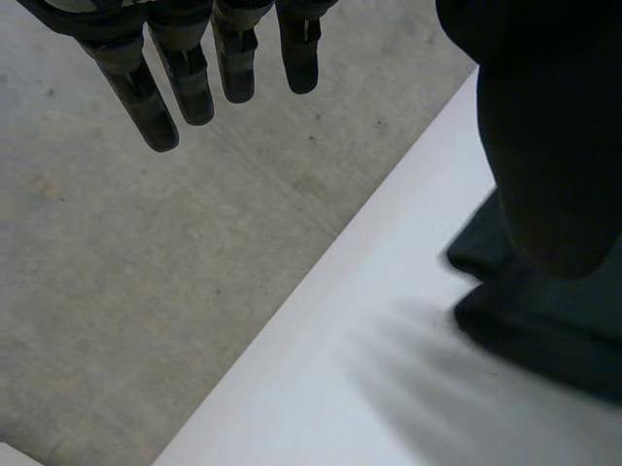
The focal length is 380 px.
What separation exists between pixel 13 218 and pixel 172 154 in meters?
0.248

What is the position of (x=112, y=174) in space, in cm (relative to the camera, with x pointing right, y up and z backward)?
(-31.2, 9.7, -59.3)

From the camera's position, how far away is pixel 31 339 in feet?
1.871

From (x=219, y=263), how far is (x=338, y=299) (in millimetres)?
249

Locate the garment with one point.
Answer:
(544, 330)

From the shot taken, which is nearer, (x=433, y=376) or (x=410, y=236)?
(x=433, y=376)

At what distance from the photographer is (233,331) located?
2.137 ft

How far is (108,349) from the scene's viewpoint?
1.966ft

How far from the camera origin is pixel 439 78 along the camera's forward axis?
2.438 feet

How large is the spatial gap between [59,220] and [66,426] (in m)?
0.320

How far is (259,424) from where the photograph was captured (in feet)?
1.342

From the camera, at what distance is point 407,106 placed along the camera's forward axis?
0.726 m

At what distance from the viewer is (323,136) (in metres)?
0.683

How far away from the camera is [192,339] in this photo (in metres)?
0.633

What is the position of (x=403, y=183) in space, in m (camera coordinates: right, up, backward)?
(0.145, 0.083, -0.603)

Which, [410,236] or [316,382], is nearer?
[316,382]

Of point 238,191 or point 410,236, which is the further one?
point 238,191

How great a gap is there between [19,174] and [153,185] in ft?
0.607
